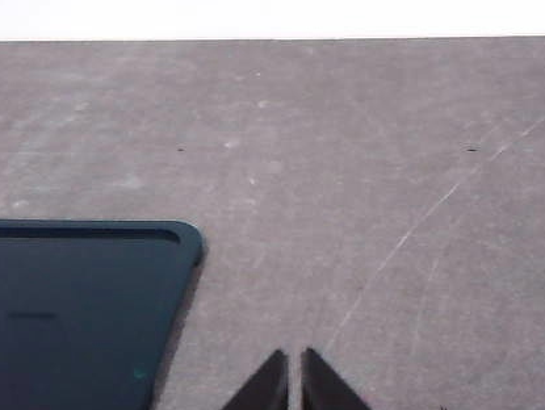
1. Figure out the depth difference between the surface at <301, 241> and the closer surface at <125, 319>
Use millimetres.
61 mm
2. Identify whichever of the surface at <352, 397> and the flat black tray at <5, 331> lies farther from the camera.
The flat black tray at <5, 331>
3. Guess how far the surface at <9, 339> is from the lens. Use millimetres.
292 mm
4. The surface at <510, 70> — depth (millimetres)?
600 mm
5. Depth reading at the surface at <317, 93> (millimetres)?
566 mm
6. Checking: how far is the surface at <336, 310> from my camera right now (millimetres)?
307 mm
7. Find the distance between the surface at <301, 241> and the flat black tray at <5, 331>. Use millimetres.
167 mm
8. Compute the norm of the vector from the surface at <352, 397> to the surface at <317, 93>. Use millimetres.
487 mm
